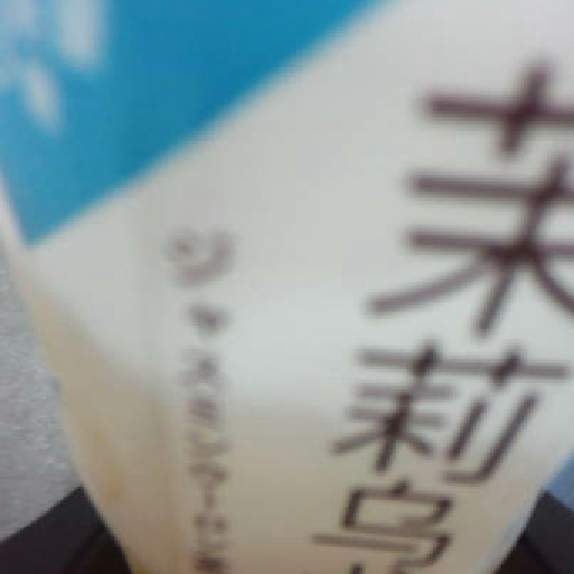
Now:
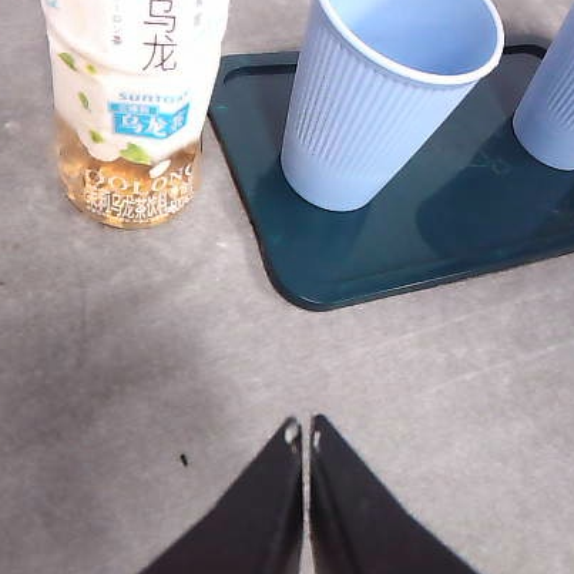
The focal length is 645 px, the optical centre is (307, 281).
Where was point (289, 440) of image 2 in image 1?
on the gripper
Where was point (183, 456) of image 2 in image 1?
out of view
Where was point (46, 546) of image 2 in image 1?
out of view
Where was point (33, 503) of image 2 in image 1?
out of view
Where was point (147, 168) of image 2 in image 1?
out of view
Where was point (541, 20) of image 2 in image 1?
out of view
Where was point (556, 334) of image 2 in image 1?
out of view
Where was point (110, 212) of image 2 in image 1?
out of view
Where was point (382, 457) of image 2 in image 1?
out of view
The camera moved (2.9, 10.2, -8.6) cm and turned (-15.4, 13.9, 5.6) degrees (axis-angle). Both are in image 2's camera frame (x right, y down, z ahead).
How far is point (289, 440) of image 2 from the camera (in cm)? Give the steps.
In image 1: it moves with the camera, so can't triangulate
Depth by eye ≈ 11.0 cm
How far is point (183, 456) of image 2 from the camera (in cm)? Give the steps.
In image 1: out of view, so can't triangulate
Depth by eye ≈ 26.6 cm
